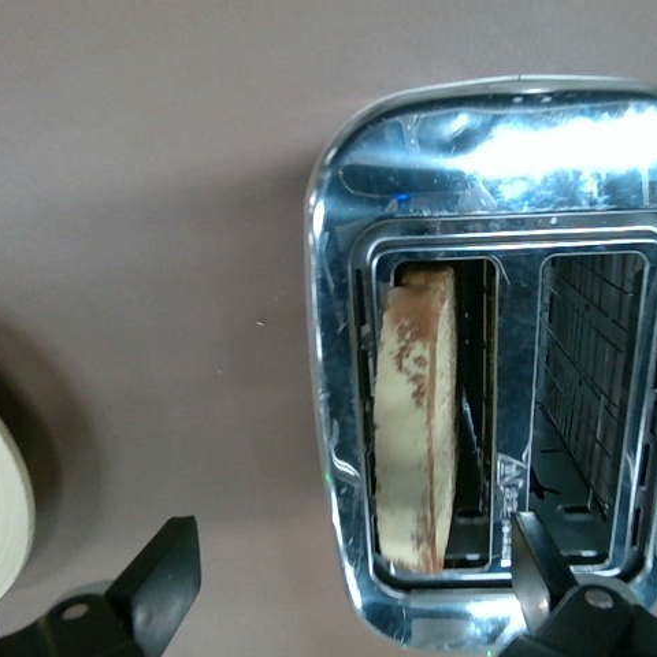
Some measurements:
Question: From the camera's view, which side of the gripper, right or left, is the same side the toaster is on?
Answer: Right.

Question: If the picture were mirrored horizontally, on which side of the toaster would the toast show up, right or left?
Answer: Right.

